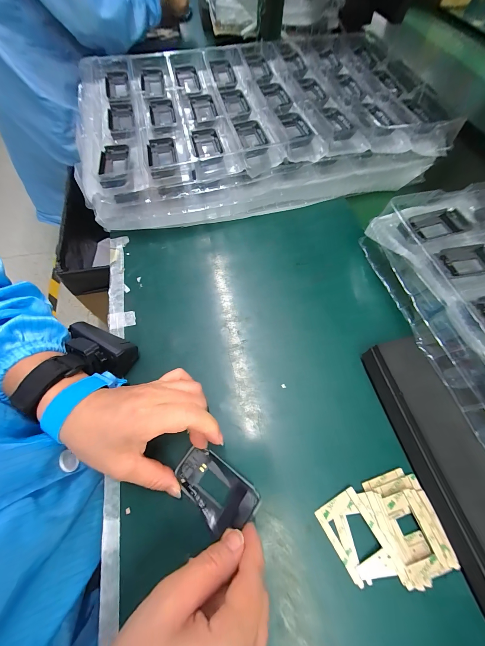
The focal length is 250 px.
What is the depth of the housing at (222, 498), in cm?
22.3
